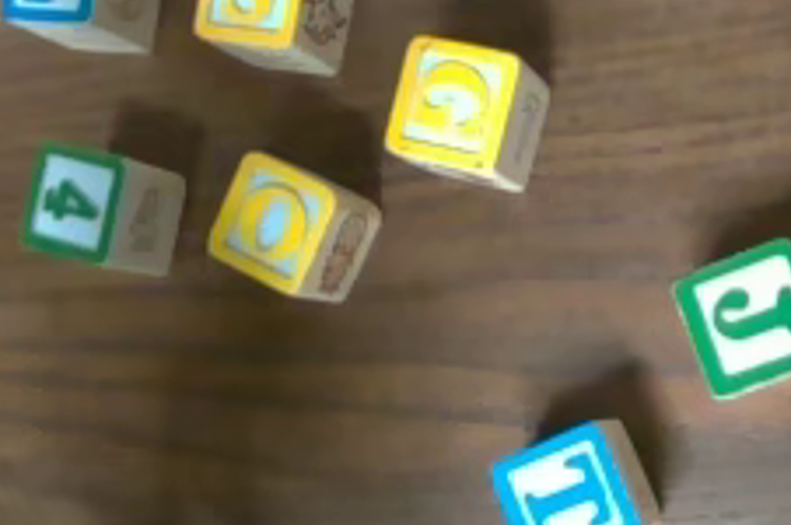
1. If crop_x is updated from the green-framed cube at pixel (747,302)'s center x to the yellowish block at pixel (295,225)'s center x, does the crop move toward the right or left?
left
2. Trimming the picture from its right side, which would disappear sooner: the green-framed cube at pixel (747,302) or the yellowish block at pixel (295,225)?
the green-framed cube
